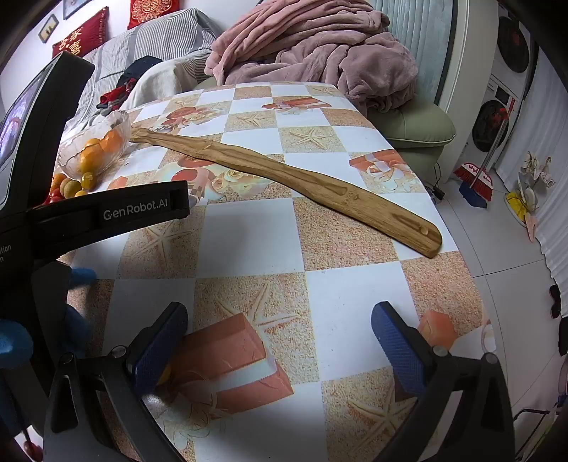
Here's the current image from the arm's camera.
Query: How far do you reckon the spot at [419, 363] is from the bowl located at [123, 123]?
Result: 0.341 m
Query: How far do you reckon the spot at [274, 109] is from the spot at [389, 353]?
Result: 0.313 m
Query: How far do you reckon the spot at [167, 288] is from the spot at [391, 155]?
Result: 0.242 m
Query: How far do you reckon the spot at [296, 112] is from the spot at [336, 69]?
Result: 0.308 m
